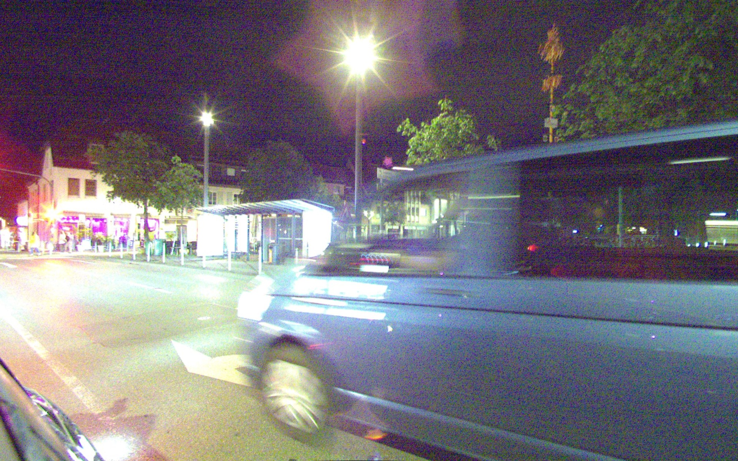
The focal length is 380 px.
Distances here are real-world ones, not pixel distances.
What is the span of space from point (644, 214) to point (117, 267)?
67.7 feet

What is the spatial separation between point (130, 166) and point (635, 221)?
31830 mm

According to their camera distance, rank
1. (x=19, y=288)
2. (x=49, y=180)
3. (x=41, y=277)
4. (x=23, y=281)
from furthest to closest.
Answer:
(x=49, y=180)
(x=41, y=277)
(x=23, y=281)
(x=19, y=288)

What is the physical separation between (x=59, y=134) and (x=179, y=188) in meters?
20.1

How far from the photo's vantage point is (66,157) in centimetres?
3317

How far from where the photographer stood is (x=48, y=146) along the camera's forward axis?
3443cm

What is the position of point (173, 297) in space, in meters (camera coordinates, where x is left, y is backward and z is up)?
(4.32, -8.74, -1.51)

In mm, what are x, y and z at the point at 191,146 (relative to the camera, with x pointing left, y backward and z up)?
(19065, -42501, 8951)

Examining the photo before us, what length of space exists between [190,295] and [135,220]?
29.7 metres

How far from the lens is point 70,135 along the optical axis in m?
35.1

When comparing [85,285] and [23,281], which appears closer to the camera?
[85,285]

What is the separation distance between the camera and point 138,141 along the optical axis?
2584cm

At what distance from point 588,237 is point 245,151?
1912 inches

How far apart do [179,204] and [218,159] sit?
2066cm

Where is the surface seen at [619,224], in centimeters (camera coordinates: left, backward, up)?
(-113, -169, 2)

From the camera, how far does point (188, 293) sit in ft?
30.8

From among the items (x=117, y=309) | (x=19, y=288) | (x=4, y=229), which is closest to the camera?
(x=117, y=309)

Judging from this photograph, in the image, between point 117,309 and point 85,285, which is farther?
point 85,285

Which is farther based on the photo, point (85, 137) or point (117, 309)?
point (85, 137)

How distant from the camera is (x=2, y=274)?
1448 centimetres

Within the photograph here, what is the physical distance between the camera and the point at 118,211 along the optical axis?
34940 millimetres

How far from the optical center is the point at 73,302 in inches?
328

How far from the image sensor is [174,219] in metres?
37.6
